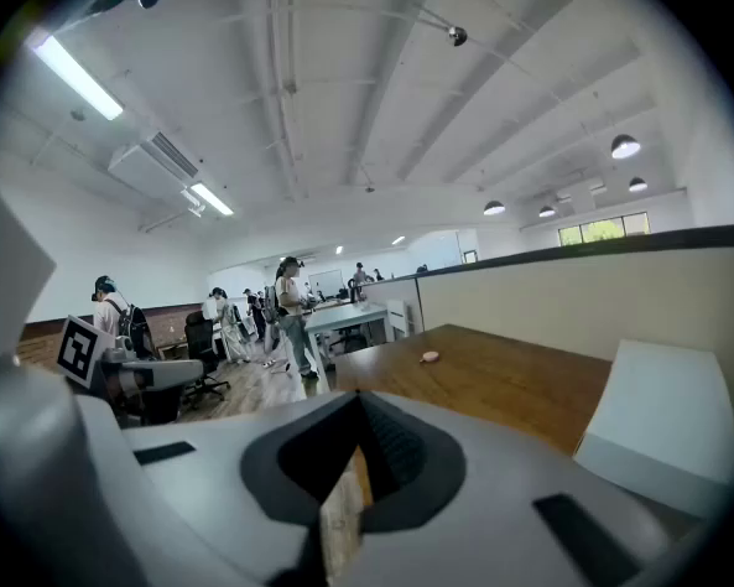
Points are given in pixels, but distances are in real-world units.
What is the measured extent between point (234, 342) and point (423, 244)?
17.316ft

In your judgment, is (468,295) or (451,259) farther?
(451,259)

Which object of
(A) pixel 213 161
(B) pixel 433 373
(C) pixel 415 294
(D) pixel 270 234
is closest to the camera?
(B) pixel 433 373

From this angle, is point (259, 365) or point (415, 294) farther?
point (259, 365)

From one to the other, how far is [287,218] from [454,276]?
405.5 cm

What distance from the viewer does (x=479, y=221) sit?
177.20 inches

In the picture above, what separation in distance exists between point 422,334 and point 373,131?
10.847ft

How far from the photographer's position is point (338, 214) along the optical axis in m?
4.022

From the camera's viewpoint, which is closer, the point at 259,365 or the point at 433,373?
the point at 433,373

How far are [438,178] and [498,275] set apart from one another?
478.7 cm

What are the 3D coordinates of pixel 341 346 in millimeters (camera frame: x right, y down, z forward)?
(-442, 897, 3076)

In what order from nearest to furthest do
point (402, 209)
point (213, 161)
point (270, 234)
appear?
1. point (213, 161)
2. point (270, 234)
3. point (402, 209)

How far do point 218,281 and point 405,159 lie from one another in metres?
5.088

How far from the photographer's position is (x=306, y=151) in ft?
8.757

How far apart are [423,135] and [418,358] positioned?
4002 millimetres

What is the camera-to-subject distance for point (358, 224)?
411.4 cm

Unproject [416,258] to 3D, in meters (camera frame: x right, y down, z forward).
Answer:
(1.437, -1.027, 5.272)

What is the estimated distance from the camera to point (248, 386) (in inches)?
81.91

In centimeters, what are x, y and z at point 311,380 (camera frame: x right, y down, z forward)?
(-68.6, 107.7, 211.2)

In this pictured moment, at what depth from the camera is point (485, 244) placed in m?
4.621

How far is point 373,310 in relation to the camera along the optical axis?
173.9 centimetres

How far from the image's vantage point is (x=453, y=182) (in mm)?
4121

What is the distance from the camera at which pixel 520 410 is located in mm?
255
